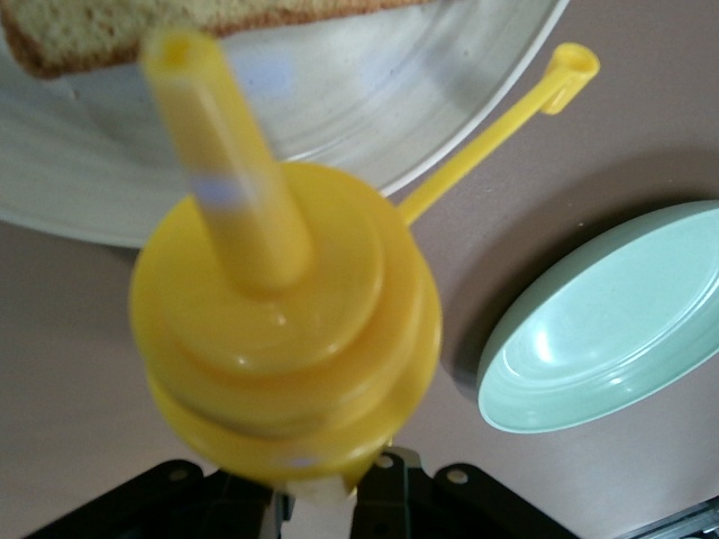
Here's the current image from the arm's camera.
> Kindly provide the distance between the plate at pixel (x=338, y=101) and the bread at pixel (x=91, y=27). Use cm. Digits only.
6.7
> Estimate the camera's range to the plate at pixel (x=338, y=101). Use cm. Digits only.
13.8
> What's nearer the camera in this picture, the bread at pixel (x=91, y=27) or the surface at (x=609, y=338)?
bread at pixel (x=91, y=27)
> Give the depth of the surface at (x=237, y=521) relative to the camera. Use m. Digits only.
0.087
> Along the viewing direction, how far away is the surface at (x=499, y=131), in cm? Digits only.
13.8
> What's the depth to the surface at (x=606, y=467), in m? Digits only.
0.539
